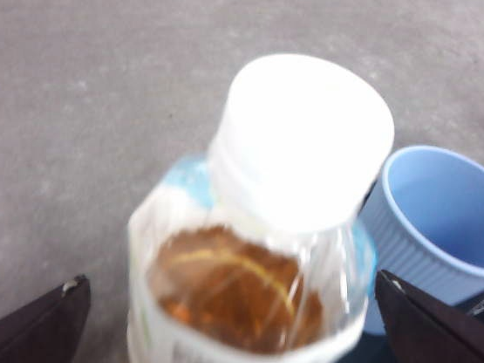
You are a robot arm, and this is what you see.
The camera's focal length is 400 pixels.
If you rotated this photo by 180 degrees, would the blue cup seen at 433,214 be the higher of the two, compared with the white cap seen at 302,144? yes
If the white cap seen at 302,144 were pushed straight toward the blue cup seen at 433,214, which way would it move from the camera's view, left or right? right
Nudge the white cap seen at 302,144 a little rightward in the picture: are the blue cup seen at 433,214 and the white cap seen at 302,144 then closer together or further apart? closer together
